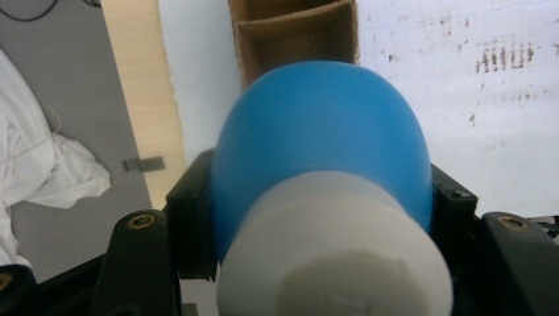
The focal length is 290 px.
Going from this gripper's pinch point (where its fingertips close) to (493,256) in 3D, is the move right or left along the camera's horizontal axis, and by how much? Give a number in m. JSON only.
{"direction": "right", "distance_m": 0.044}

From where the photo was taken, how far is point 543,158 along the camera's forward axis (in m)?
0.408

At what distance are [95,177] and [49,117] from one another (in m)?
0.271

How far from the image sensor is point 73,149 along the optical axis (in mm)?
1074

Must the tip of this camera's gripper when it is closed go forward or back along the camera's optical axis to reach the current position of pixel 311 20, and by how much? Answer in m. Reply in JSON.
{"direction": "forward", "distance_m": 0.148}

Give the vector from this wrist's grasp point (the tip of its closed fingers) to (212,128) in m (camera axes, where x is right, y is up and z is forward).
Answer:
(-0.103, 0.040, 0.314)

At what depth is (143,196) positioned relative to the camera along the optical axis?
113.3 centimetres

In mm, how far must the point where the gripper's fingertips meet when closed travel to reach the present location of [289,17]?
163

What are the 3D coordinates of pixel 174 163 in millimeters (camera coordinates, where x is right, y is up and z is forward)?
(-164, -9, 445)

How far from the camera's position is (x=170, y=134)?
0.436 m

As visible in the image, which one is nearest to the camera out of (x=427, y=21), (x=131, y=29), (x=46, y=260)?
(x=427, y=21)

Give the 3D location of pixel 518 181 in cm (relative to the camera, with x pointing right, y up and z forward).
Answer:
(35.1, -3.3, 41.7)

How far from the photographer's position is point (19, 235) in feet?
3.927

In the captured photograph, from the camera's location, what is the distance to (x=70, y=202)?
1.124 metres

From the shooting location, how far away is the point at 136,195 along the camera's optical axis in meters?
1.132

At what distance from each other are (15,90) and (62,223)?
1.764 ft

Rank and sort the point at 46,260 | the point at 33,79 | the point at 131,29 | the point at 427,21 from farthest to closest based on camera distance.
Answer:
the point at 46,260, the point at 33,79, the point at 131,29, the point at 427,21

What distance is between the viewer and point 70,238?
3.916ft

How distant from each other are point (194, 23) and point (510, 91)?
44.1 cm

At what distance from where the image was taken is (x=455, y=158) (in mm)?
414

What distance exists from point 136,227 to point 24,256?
1627 millimetres

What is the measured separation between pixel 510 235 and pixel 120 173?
1241 mm

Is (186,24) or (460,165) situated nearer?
(186,24)

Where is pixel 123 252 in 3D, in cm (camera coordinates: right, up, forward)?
(-3.4, -2.0, 6.2)

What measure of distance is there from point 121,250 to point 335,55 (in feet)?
0.996

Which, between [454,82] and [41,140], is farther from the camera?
[41,140]

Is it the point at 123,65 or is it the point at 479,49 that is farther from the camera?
the point at 123,65
